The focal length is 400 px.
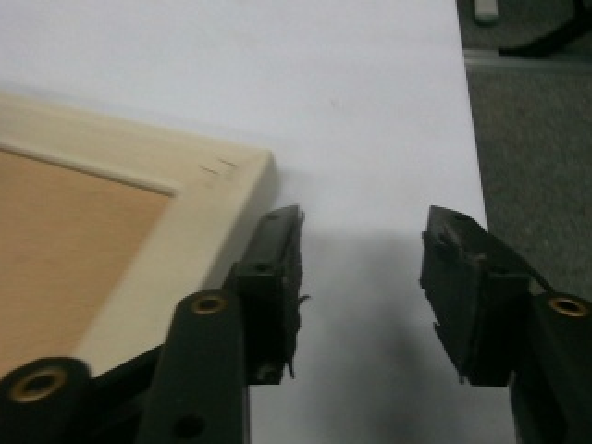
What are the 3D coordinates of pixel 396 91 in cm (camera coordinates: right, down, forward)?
(4.5, -5.8, 17.7)

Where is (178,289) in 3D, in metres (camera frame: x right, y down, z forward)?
(-0.028, 0.016, 0.098)

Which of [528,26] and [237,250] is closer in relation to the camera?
[237,250]

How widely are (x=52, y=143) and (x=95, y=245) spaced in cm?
4.8

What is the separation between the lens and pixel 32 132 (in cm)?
16.3

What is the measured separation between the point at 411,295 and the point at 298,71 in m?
0.12

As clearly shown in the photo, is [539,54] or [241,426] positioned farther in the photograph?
[539,54]

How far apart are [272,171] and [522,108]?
1.13 meters

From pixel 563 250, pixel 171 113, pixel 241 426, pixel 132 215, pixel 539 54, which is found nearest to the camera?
pixel 241 426

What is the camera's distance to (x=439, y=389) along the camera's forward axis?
10.9cm

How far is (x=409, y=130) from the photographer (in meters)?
0.16

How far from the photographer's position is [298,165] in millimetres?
159

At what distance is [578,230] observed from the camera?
83.1cm

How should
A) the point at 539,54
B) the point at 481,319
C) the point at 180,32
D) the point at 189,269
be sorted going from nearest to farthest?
the point at 481,319 → the point at 189,269 → the point at 180,32 → the point at 539,54

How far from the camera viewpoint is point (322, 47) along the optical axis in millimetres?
200

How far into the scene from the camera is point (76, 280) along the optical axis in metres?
0.14

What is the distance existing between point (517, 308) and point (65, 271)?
135 mm

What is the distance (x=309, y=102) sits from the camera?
178mm

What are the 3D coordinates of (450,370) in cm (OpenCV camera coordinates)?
(4.4, 4.2, 11.2)

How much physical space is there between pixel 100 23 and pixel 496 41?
1294 millimetres

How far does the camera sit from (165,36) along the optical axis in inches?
8.58

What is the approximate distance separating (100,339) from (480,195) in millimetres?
127

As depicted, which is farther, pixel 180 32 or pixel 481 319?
pixel 180 32
